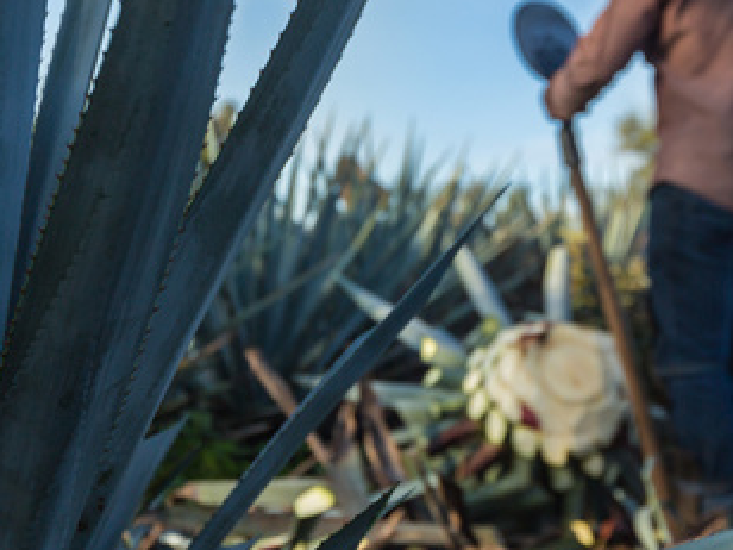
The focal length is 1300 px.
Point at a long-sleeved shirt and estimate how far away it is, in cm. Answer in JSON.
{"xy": [722, 53], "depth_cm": 310.4}
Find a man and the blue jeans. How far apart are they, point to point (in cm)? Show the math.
Man: pixel (712, 136), depth ≈ 307.2 cm
Blue jeans: pixel (715, 336), depth ≈ 306.5 cm
Gap across the image ≈ 47.2 cm
Depth gap = 307.2 - 306.5 = 0.7 cm
Straight-line distance = sqrt(gap across the image^2 + depth gap^2) = sqrt(47.2^2 + 0.7^2) = 47.2 cm
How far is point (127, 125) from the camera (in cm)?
120.4
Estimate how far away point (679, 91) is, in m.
3.148
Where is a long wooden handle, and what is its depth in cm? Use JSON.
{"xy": [617, 320], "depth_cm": 277.0}
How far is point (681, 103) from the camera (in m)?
3.152
